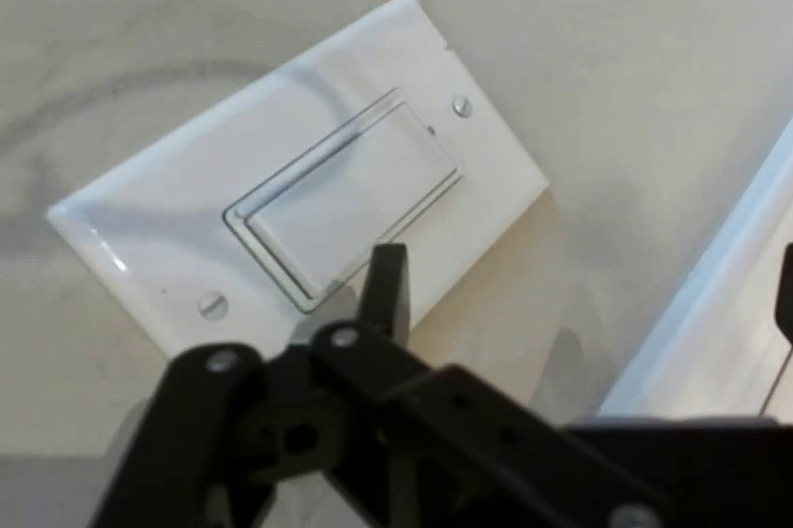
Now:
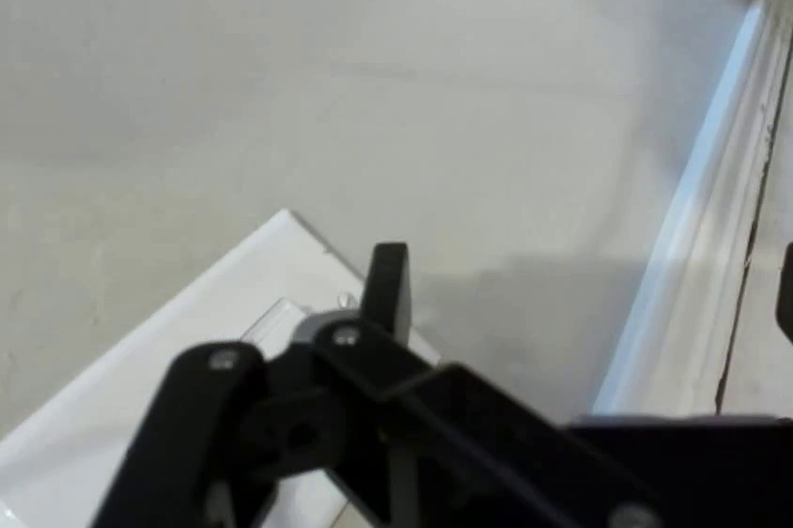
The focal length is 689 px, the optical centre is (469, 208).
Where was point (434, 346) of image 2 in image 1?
[543, 171]
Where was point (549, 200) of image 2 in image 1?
[692, 39]
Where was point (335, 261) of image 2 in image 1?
[456, 59]
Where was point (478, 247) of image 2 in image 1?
[607, 76]
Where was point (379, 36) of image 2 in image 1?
out of view
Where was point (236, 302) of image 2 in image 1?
[347, 81]
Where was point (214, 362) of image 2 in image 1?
on the gripper
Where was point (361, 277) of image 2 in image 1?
[479, 82]
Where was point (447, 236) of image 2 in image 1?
[576, 56]
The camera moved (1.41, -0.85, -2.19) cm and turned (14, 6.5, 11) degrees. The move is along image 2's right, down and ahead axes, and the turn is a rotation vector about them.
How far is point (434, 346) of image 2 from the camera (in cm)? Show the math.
In image 1: (543, 171)
Lens distortion: small
With the camera's turn undone = (543, 171) rotated by (-14, -6.5, -11) degrees = (473, 334)
Parallax in x = 473 - 434 = 39 px
Pixels from centre = 473 - 469 = 4 px
Depth = (focal length · move right - pixels from centre · move ahead) / parallax = (689 · 1.41 - 4 · (-2.19)) / 39 = (971.49 - (-8.76)) / 39 = 980.25 / 39 = 25.1 cm
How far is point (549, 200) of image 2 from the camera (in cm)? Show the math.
In image 1: (692, 39)
Lens distortion: small
With the camera's turn undone = (692, 39) rotated by (-14, -6.5, -11) degrees = (584, 182)
Parallax in x = 584 - 549 = 35 px
Pixels from centre = 584 - 469 = 115 px
Depth = (focal length · move right - pixels from centre · move ahead) / parallax = (689 · 1.41 - 115 · (-2.19)) / 35 = (971.49 - (-251.85)) / 35 = 1223.34 / 35 = 35.0 cm
